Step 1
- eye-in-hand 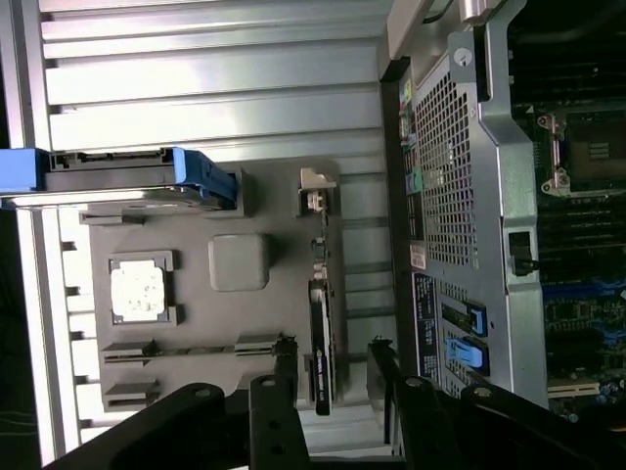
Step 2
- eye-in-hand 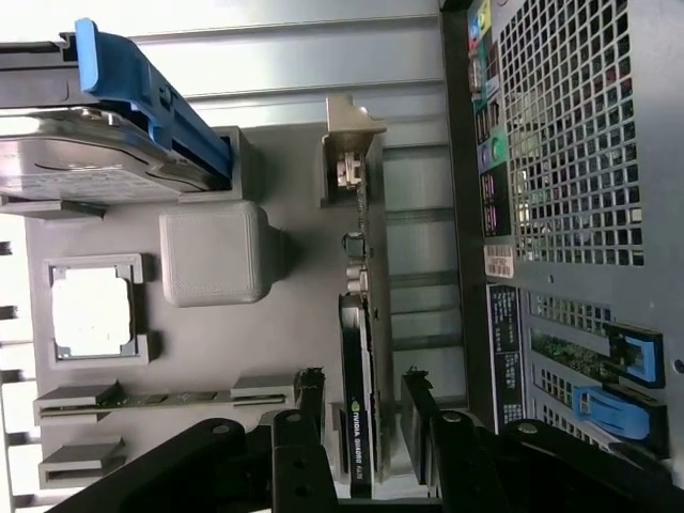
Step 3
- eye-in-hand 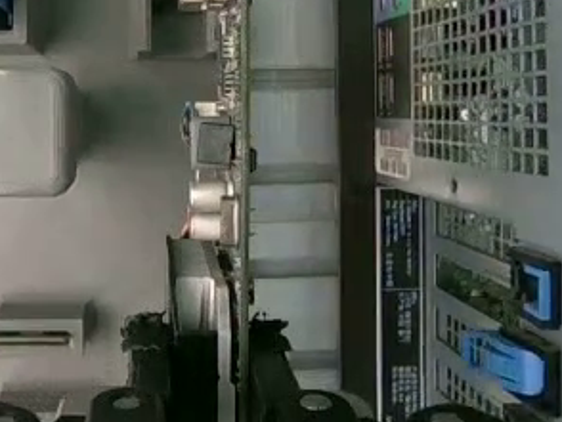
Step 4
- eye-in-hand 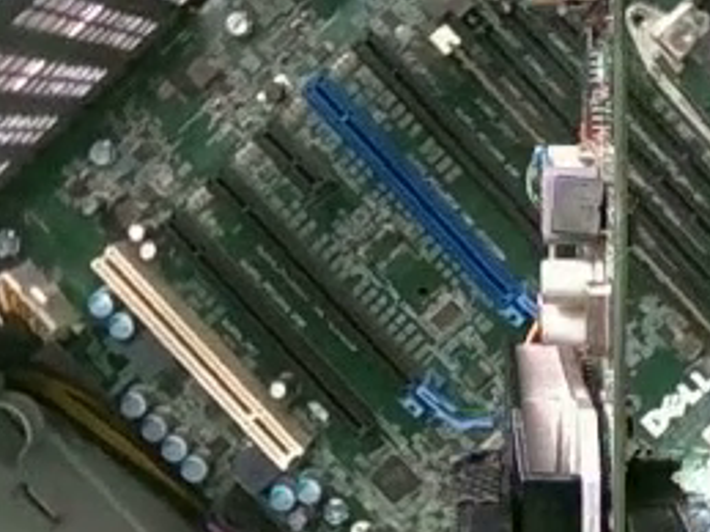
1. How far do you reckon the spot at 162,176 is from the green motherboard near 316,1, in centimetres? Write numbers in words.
seven centimetres
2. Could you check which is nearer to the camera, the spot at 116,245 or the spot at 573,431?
the spot at 573,431
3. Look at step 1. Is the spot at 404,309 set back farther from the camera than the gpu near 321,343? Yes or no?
yes
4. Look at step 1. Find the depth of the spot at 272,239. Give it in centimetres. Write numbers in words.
thirty-three centimetres
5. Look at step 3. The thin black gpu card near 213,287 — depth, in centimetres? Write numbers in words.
fifteen centimetres
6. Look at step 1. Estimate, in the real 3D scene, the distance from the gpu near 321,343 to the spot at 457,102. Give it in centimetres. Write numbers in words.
seventeen centimetres
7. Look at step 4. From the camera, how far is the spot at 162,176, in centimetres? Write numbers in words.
thirty-five centimetres
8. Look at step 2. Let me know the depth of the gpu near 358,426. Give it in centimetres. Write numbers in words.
eighteen centimetres
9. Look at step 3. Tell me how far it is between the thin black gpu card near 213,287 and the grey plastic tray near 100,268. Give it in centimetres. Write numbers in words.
seventeen centimetres
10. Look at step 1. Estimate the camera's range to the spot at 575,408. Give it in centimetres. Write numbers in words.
thirty-three centimetres
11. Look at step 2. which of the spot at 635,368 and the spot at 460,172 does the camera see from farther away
the spot at 460,172
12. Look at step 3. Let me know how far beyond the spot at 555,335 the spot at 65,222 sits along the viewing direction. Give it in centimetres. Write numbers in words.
eleven centimetres
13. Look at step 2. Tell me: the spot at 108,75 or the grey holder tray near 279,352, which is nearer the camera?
the spot at 108,75
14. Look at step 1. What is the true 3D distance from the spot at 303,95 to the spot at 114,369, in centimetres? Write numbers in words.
twenty-nine centimetres
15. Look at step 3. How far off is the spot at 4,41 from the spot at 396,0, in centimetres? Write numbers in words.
fourteen centimetres
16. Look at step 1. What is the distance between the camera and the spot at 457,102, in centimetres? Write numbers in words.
twenty-one centimetres
